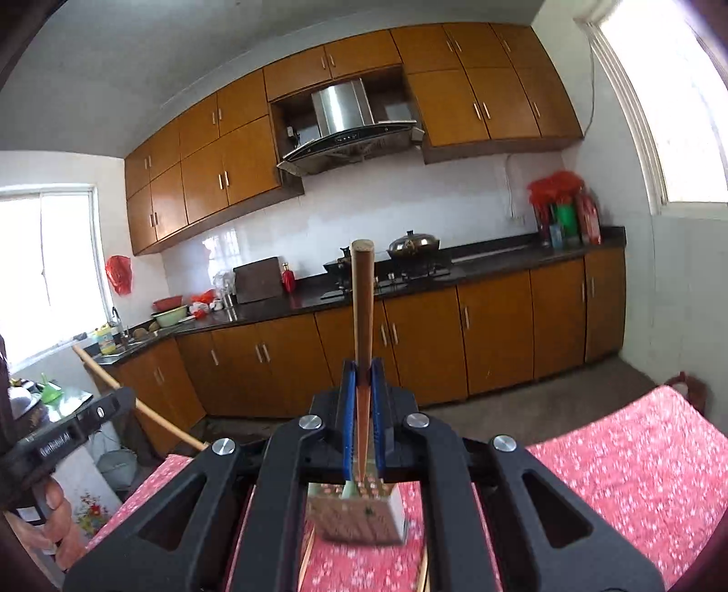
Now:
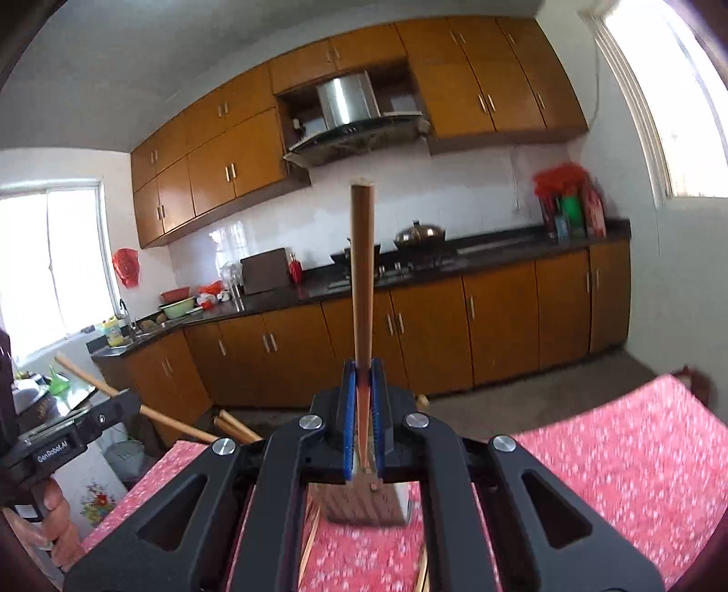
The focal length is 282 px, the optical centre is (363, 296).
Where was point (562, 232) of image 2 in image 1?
[556, 240]
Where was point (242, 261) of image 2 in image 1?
[235, 270]
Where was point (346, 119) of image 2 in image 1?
[340, 128]
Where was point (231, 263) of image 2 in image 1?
[224, 272]
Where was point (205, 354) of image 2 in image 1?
[198, 364]
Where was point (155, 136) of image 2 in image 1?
[149, 142]
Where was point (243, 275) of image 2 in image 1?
[236, 284]
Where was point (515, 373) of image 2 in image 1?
[510, 382]
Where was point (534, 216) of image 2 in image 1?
[528, 224]
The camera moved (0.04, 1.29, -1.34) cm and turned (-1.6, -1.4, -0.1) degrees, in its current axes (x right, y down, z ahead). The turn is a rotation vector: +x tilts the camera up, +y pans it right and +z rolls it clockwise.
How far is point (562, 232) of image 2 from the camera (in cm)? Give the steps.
Same point in image 1: (556, 240)
Lens distortion: too large to triangulate
Estimated depth ~ 141.3 cm
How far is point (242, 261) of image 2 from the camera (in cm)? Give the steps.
Same point in image 1: (235, 270)
Lens distortion: too large to triangulate
Estimated depth ~ 206.7 cm
